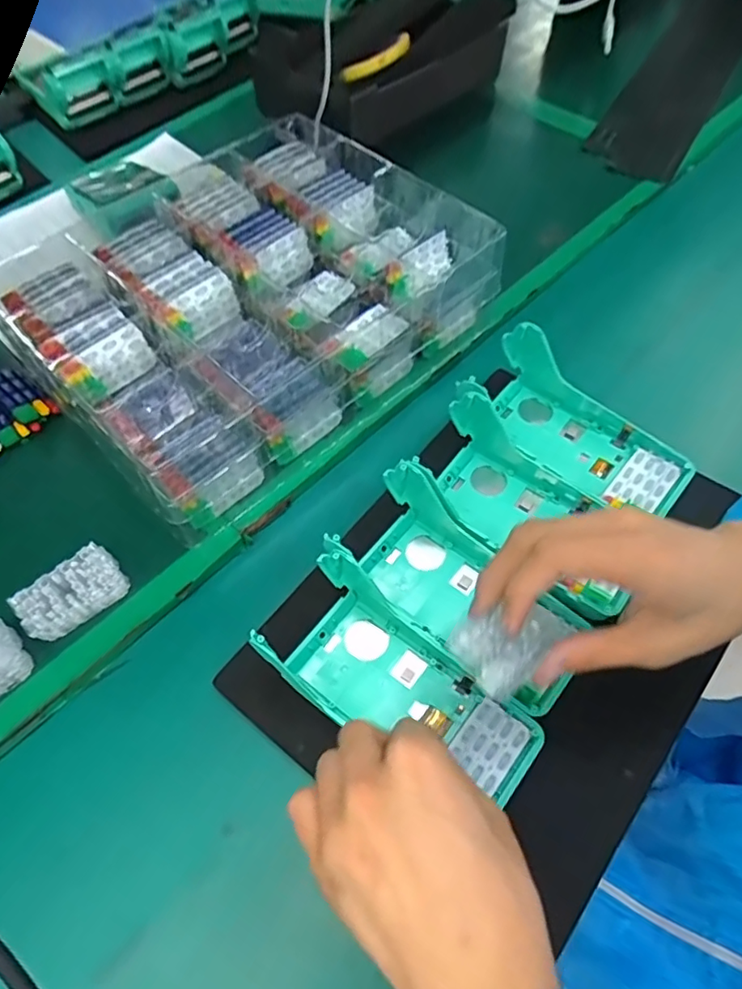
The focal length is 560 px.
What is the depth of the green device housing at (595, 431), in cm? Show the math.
Edges: (502, 337), (680, 495)
Actual span ≈ 17.8 cm
Span in pixels = √((680 - 502)² + (495 - 337)²) = 238 px
Depth = focal length · actual span / span in pixels = 560 · 17.8 / 238 = 41.9 cm
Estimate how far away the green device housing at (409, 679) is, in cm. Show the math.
Edges: (317, 563), (534, 760)
Actual span ≈ 18.1 cm
Span in pixels = √((534 - 317)² + (760 - 563)²) = 293 px
Depth = focal length · actual span / span in pixels = 560 · 18.1 / 293 = 34.6 cm
